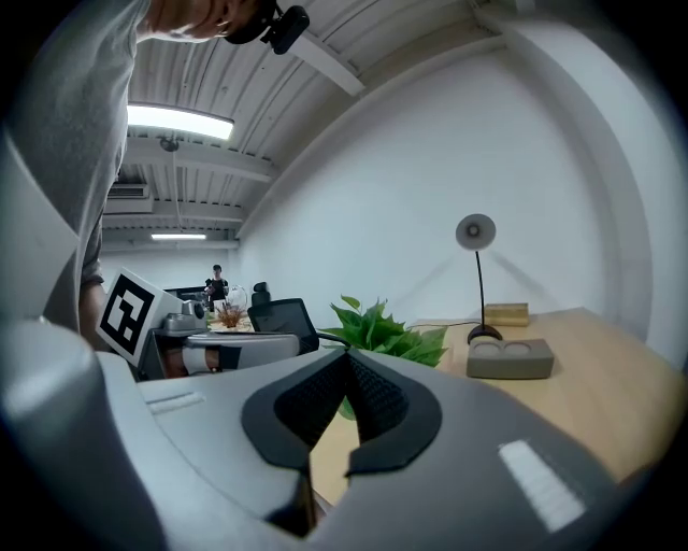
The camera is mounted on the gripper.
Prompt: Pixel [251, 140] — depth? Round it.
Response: around 1.5 m

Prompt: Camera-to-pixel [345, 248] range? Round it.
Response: around 1.4 m

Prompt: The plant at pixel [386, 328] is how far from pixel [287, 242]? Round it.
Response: around 2.0 m

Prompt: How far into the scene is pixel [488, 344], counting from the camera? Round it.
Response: around 0.4 m

